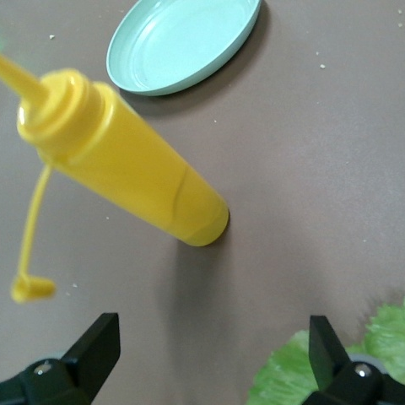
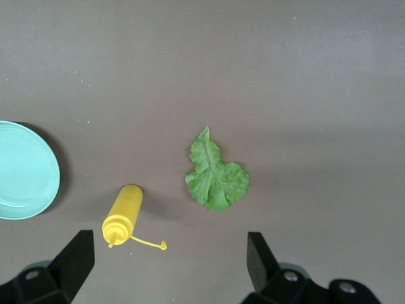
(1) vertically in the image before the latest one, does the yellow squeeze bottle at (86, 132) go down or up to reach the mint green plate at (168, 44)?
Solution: up
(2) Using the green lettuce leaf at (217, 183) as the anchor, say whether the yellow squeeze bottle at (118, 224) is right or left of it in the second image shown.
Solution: left
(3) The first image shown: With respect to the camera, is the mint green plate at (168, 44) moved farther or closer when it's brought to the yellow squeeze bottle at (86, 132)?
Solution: closer
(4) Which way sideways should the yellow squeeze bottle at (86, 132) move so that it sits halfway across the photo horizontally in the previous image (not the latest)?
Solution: right
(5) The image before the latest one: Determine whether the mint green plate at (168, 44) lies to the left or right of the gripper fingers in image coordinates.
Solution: left
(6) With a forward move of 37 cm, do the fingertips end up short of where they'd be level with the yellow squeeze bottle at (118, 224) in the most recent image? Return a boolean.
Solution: false
